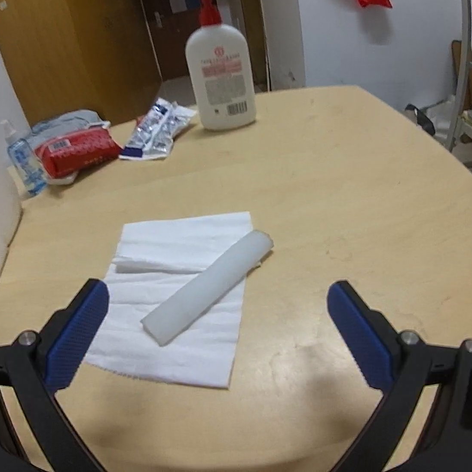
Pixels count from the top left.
> If I drag the red packet at (79, 149) straight toward the white foam roll, which way does it move in the image, right or left?
Right
> A mislabeled point sits on the little spray bottle at (20, 161) although it was supposed to mark the white foam roll. Is the mistake an offset to the left or right?
Left
> If someone said the pump bottle at (220, 76) is nearer the camera than the white foam roll, would they be wrong or right?
Wrong
> If the robot turned its wrist camera as little as possible so that the red packet at (79, 149) just slipped out of view, would it turn left or right?
Right
> If the arm adds an item to the left end of the row formed by the pump bottle at (220, 76) and the little spray bottle at (20, 161), which one does it go next to, the little spray bottle at (20, 161) or the pump bottle at (220, 76)?
The little spray bottle
